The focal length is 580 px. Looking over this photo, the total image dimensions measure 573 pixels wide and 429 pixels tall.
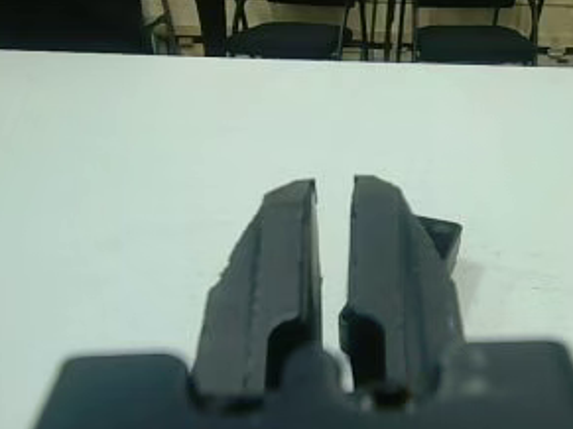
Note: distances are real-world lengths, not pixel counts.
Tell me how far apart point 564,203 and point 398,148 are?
0.118 meters

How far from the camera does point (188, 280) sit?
265 millimetres

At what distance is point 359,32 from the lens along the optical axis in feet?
8.701

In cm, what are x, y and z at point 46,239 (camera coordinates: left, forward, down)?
(12.0, 30.4, 1.2)

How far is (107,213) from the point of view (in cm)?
32.5

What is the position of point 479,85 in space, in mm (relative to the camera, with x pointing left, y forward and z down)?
(-177, 524, -119)

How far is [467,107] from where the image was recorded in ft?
1.542

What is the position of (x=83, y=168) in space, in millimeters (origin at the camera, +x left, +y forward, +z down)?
(128, 383, -29)

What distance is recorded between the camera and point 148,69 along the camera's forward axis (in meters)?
0.605

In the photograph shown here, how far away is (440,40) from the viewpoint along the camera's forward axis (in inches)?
86.73

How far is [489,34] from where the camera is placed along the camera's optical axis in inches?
90.41

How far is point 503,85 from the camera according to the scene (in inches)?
20.57

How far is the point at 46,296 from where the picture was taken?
0.849ft

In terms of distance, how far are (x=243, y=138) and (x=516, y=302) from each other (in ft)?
0.786

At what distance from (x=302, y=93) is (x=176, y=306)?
313 millimetres
